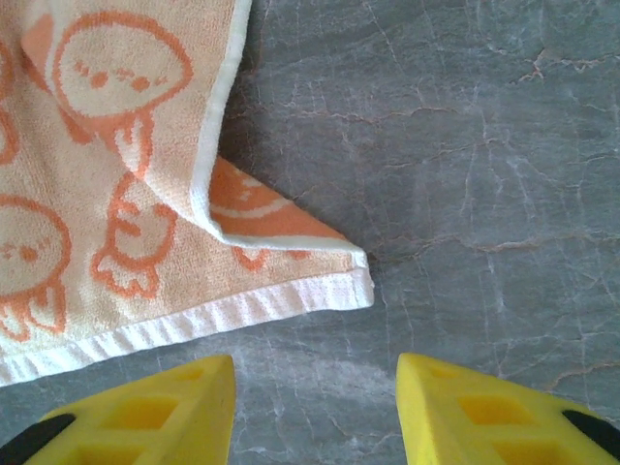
Q1. So how far away from us is the towel at (107, 223) in this picture? Answer in a sentence.
A1. In camera coordinates, the towel at (107, 223) has a depth of 16.7 centimeters.

Q2. Guess how far the surface at (299, 434) is from the lens. Answer in a sentence.
A2. The distance between the lens and the surface at (299, 434) is 16.6 centimeters.

Q3. how far is the surface at (440, 152) from the towel at (107, 223) in real life
Answer in a sentence.
A3. The towel at (107, 223) and the surface at (440, 152) are 14.5 centimeters apart.

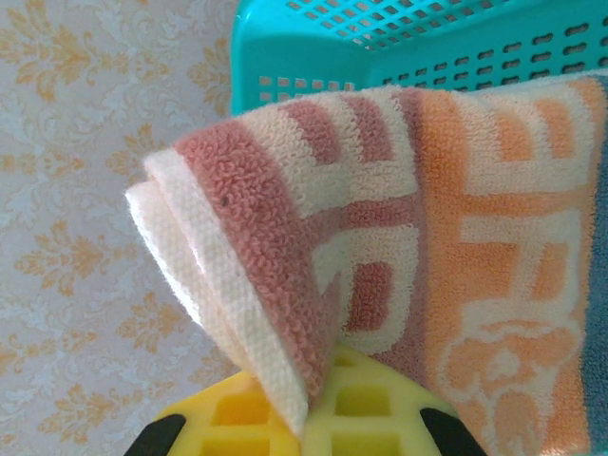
Q4. So how far away from us is the teal basket at (427, 38) in this picture? Answer in a sentence.
A4. In camera coordinates, the teal basket at (427, 38) has a depth of 24.0 centimeters.

Q5. Guess how far the surface at (201, 264) is from the lens. Answer in a sentence.
A5. The distance between the lens and the surface at (201, 264) is 6.1 centimeters.

Q6. how far is the surface at (386, 217) from the towel at (380, 237) in real life
Answer in a sentence.
A6. The towel at (380, 237) and the surface at (386, 217) are 0.5 centimeters apart.

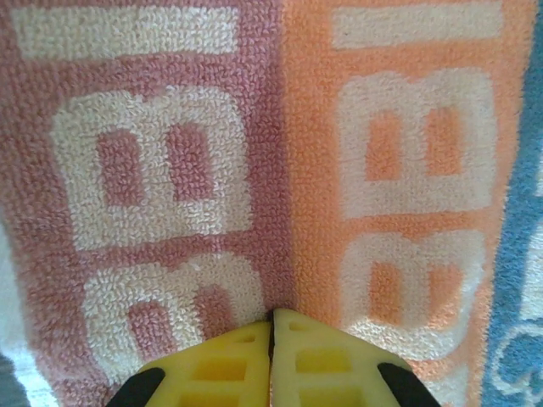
Q7. So how far away from us is the striped towel at (280, 170) in this picture? Answer in a sentence.
A7. In camera coordinates, the striped towel at (280, 170) has a depth of 8.7 centimeters.

Q8. Guess how far the surface at (437, 74) is from the lens. Answer in a sentence.
A8. The distance between the lens and the surface at (437, 74) is 9.0 centimeters.

Q9. how far is the surface at (437, 74) from the striped towel at (280, 170) in real life
Answer in a sentence.
A9. The striped towel at (280, 170) and the surface at (437, 74) are 5.0 centimeters apart.

